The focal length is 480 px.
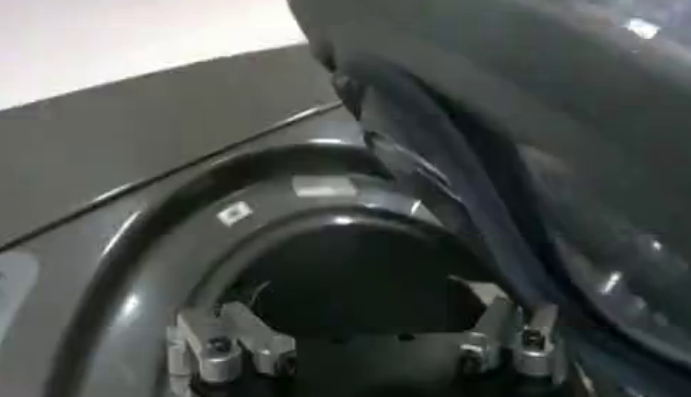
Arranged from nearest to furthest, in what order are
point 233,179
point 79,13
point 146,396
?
point 146,396, point 233,179, point 79,13

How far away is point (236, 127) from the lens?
0.528 meters

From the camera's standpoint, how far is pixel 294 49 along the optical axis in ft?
2.258

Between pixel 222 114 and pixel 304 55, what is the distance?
0.211 m

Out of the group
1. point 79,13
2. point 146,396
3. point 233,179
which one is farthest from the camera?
point 79,13

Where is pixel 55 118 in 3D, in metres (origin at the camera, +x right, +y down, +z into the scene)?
(-0.272, -0.075, 0.439)

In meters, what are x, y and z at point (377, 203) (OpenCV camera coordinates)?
(0.038, 0.006, 0.556)

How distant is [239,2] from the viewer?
2223 mm

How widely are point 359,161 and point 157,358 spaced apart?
1.005 ft

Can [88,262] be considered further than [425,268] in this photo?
No

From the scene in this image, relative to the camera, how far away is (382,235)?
547 mm

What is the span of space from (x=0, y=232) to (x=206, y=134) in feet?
0.677

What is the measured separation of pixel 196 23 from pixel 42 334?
6.139 feet

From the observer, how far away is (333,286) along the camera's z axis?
0.485 meters

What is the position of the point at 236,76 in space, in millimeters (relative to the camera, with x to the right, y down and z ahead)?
(-136, -152, 588)

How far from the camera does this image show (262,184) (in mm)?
507

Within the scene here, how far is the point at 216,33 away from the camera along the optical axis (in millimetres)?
1967

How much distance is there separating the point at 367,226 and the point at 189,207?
19.9 centimetres

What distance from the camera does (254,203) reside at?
48.7cm

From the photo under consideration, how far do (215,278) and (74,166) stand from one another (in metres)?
0.161

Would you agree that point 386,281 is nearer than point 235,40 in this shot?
Yes

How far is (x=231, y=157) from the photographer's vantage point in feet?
1.620

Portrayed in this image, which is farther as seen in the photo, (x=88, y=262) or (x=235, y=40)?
(x=235, y=40)
